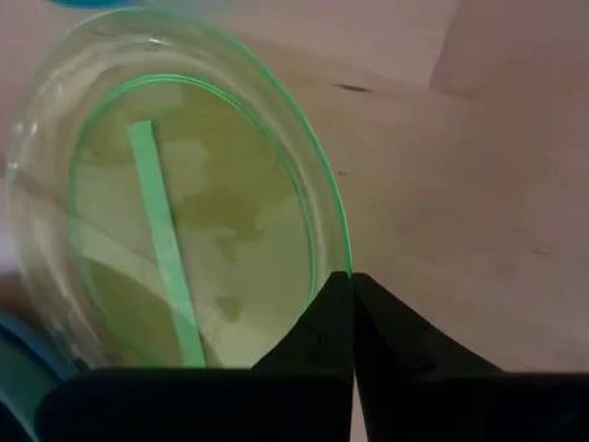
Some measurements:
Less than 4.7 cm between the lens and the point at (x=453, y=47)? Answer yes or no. no
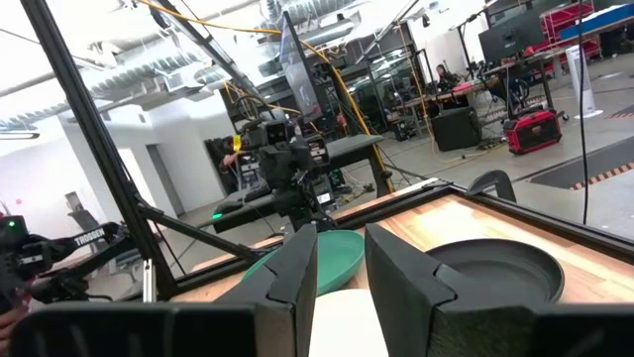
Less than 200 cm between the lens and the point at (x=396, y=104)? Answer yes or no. no
